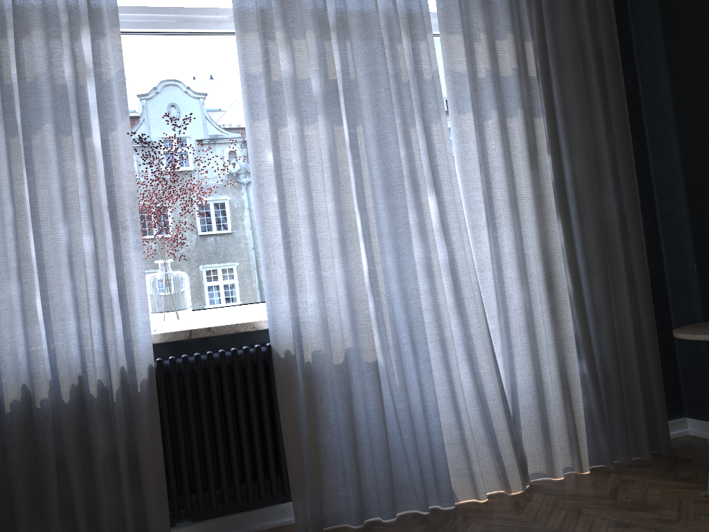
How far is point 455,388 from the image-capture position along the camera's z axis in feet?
8.17

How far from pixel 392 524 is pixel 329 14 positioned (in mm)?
2060

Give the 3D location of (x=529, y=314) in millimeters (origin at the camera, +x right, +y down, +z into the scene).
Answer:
(762, 170, 2675)

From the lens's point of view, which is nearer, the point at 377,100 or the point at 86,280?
the point at 86,280

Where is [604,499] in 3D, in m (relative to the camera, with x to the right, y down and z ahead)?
(0.96, 0.86, 2.36)

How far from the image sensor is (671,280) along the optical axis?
3.11 metres

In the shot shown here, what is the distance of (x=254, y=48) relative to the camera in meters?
2.44

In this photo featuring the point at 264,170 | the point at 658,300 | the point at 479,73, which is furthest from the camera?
the point at 658,300

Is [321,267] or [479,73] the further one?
[479,73]

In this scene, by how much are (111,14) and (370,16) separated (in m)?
1.01

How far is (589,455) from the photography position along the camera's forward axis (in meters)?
2.75

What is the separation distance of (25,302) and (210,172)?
3.18 ft

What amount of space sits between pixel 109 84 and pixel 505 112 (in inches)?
64.0

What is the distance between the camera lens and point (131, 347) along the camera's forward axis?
7.21ft

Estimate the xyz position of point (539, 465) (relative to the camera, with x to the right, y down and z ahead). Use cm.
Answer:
(80, 83, 267)

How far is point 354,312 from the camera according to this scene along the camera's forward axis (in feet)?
8.02

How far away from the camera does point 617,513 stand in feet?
7.22

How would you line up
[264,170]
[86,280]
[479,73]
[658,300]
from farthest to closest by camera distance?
1. [658,300]
2. [479,73]
3. [264,170]
4. [86,280]

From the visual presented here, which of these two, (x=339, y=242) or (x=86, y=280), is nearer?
(x=86, y=280)

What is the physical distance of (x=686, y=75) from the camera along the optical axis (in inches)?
114

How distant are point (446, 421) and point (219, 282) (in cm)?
115

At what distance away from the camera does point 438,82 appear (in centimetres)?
266

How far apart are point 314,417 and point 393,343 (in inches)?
16.7
